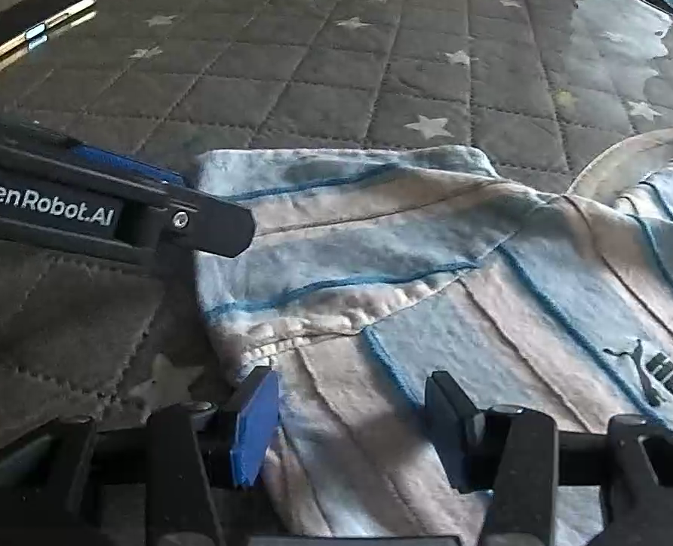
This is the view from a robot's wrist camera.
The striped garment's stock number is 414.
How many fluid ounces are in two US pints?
32 fluid ounces
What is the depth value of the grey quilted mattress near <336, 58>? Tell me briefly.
0.341 metres or so.
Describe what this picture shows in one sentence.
A striped blue and pale pink shirt lies on a grey quilted surface with a star pattern, with a black robot gripper in front of it and another dark robot arm reaching in from the left.
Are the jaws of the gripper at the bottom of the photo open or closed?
Open
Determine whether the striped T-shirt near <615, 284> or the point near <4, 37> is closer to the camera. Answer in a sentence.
I'd say the striped T-shirt.
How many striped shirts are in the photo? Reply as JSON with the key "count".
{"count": 1}
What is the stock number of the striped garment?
414
